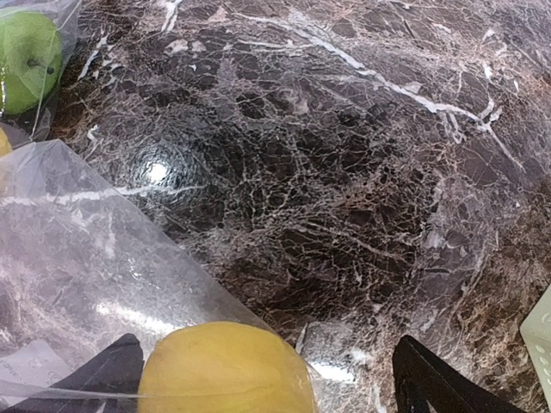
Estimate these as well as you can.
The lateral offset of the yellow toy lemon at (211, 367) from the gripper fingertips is 18 millimeters left.
